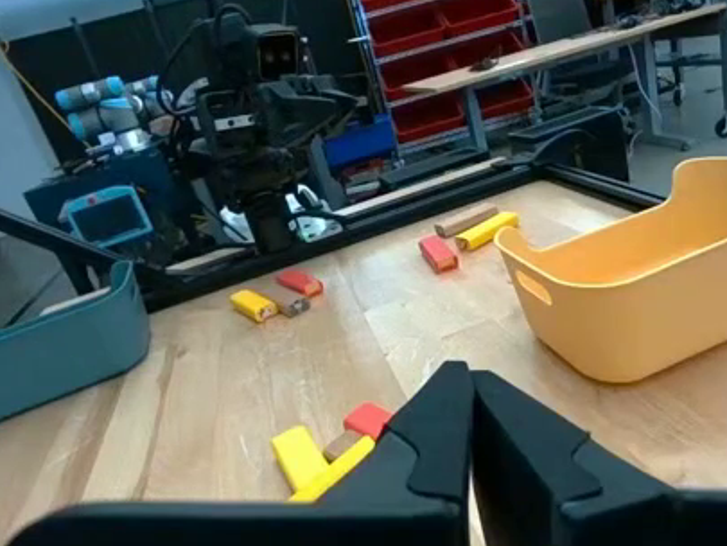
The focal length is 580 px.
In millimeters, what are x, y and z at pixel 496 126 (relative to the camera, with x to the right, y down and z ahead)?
(885, -966, 3812)

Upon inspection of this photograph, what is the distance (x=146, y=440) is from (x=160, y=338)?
20.3cm

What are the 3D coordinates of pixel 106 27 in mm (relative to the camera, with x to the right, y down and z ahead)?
(-1546, -1486, 3695)

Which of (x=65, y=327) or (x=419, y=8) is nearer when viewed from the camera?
(x=65, y=327)

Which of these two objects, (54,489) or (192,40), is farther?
(192,40)

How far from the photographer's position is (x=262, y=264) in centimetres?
74.3

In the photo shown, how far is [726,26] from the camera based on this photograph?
3.026m

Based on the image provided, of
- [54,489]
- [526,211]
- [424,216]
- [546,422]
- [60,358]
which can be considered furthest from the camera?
[424,216]

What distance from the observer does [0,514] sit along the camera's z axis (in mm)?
431

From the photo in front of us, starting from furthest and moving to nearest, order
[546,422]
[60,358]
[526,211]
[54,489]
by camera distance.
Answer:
[526,211], [60,358], [54,489], [546,422]

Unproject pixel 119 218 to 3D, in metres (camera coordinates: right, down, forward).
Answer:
(-1.020, -0.229, 2.556)

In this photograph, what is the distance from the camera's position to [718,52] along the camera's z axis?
11.361 feet

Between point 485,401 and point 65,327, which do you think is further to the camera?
point 65,327

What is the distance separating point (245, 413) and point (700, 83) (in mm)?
4663

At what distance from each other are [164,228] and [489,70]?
1829mm

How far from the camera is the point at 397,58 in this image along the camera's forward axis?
3.758 meters

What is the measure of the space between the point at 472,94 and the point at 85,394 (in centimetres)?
296.9

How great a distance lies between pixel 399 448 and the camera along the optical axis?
0.070 meters

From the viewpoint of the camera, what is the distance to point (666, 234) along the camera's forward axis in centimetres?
45.7

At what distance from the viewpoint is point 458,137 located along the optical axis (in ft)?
12.701

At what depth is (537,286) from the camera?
1.186 feet

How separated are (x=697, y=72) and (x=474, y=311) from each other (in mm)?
4572

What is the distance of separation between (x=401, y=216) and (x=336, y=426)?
41.1 centimetres
